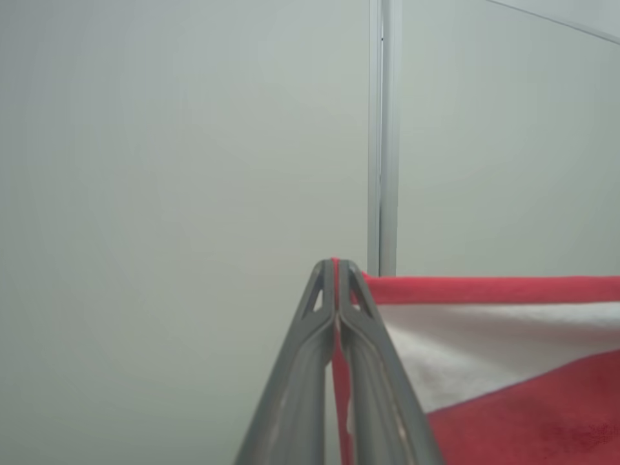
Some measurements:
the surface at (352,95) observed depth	22.7 inches
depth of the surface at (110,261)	19.9 inches
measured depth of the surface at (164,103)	20.2 inches
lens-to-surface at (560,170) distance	27.0 inches
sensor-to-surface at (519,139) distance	25.8 inches
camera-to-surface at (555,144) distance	26.6 inches
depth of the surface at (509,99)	25.3 inches
